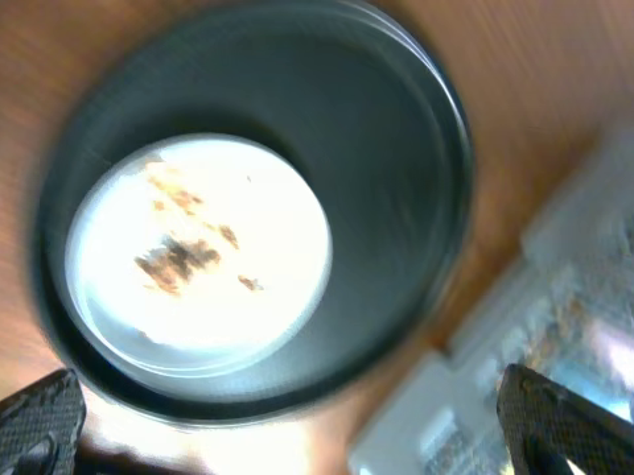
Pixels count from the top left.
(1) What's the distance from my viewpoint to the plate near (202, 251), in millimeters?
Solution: 307 mm.
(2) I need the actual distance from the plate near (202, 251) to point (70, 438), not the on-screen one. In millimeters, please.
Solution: 224 mm.
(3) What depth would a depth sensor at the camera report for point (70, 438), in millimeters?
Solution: 88 mm.
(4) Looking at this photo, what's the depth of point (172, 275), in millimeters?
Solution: 306 mm.
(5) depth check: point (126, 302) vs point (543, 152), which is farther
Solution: Point (543, 152).
